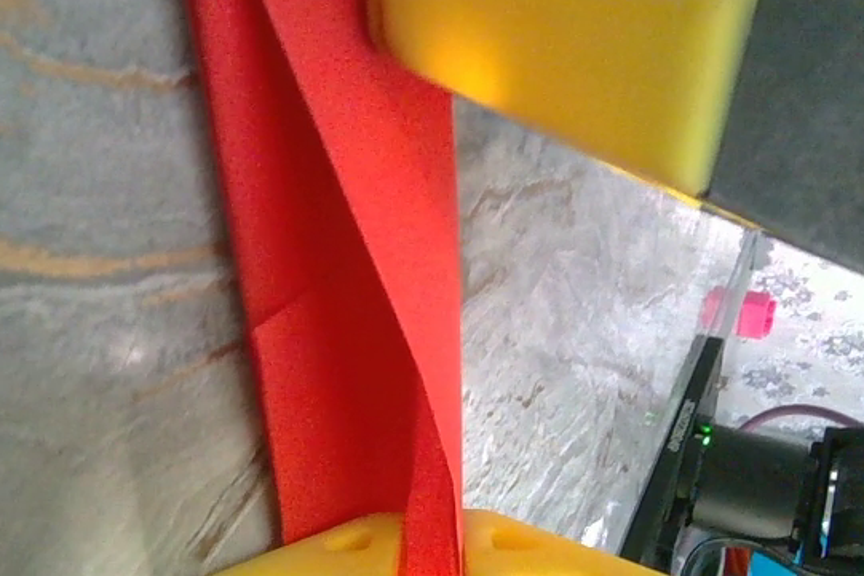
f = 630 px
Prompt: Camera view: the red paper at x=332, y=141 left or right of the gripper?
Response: Left.

